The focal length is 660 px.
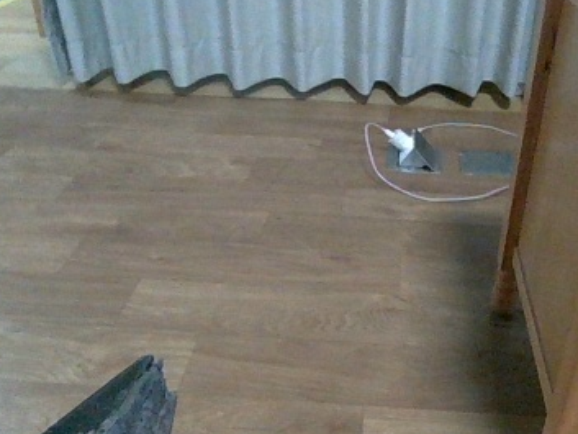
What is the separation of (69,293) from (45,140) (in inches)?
23.26

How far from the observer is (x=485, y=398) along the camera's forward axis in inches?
32.17

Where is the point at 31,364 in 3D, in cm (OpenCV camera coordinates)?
(-34.4, 20.0, 91.6)

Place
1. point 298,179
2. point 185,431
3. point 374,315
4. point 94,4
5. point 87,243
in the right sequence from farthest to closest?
point 94,4 → point 298,179 → point 87,243 → point 374,315 → point 185,431

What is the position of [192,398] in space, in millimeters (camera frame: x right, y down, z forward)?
(-122, 234, 846)

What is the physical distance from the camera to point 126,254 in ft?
3.691

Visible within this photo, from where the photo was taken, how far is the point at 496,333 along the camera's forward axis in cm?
92.4

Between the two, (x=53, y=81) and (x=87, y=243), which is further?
(x=53, y=81)

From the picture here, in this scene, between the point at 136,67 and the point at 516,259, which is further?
the point at 136,67

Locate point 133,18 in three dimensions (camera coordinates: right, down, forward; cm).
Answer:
(-36.8, -47.5, 165.2)

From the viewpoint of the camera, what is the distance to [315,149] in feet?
4.795

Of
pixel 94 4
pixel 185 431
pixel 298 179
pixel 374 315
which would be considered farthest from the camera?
pixel 94 4

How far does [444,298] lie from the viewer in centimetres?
100.0

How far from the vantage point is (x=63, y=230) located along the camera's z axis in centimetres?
119.4

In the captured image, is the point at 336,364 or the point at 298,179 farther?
the point at 298,179

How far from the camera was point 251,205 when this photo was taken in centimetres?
125.6

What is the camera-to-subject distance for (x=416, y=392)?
32.78 inches

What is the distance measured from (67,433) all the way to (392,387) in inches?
31.74

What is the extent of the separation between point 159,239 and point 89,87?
0.792 meters

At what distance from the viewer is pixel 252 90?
175.6cm

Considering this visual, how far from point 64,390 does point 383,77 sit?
1.115m

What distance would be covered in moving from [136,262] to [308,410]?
0.430 m

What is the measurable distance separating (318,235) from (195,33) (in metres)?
0.749
